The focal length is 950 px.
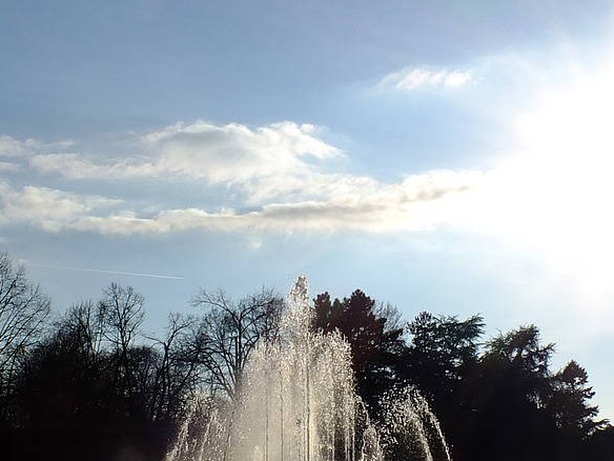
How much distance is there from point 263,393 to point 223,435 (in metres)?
11.3

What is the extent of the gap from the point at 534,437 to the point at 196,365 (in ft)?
66.8

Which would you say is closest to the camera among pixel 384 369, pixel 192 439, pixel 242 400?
pixel 242 400

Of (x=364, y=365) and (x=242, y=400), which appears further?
(x=364, y=365)

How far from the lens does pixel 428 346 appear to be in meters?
49.0

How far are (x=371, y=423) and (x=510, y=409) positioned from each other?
638 centimetres

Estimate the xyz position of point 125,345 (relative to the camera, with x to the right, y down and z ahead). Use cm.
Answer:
(-1070, 680, 5590)

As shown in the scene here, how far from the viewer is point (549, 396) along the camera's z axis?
173 ft

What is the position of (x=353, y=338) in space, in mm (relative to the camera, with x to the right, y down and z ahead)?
(2526, 5831, 51144)

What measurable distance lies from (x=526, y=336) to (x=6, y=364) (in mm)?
26987

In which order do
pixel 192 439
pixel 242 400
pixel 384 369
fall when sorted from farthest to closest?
pixel 384 369 > pixel 192 439 > pixel 242 400

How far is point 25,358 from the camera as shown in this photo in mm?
52209

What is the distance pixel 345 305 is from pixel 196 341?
29.4 feet

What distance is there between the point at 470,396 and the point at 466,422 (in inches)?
81.4

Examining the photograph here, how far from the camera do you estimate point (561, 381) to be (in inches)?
2210

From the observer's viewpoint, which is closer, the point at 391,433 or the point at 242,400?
the point at 242,400

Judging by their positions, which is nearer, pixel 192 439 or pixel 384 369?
pixel 192 439

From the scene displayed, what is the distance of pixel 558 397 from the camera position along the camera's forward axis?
54.1 meters

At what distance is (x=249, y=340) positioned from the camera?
2077 inches

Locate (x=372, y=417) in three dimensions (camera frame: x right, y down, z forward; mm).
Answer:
(3304, 9389, 47316)

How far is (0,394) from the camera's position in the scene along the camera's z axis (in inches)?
1984

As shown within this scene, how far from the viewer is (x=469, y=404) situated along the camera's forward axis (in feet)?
147

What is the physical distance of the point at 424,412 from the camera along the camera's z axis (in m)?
44.5
